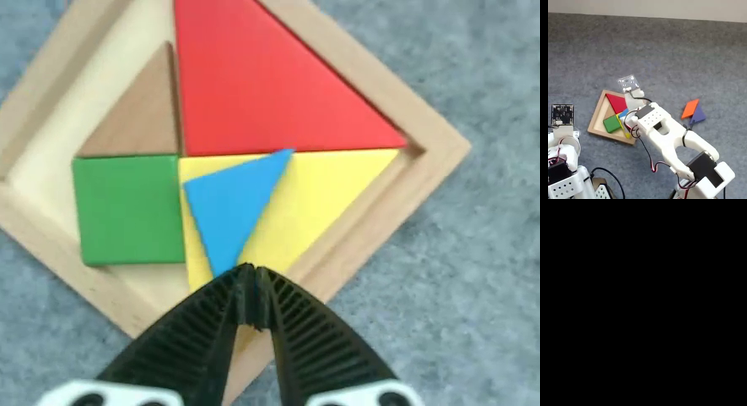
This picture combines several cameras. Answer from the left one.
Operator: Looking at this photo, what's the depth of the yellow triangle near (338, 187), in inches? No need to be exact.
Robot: 5 in.
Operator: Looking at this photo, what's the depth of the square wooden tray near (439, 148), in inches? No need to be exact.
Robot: 4 in.
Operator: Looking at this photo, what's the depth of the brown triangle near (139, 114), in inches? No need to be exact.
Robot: 5 in.
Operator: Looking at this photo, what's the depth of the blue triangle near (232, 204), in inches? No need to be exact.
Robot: 5 in.
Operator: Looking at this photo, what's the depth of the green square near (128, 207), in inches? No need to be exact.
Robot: 5 in.
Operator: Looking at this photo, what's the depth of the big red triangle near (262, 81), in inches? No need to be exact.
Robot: 4 in.
